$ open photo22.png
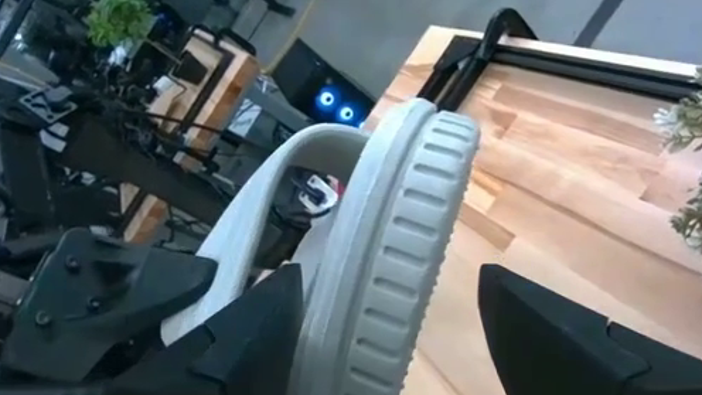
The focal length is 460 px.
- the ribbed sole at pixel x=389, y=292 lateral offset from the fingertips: left by 0.4 centimeters
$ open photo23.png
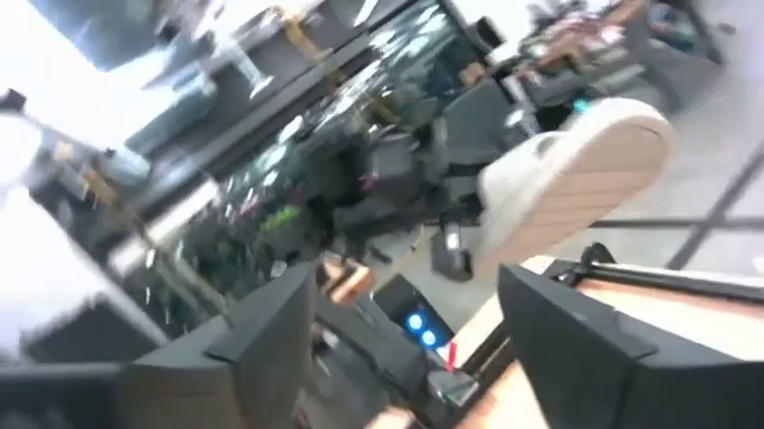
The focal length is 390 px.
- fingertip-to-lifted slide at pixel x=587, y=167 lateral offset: right by 13.9 centimeters
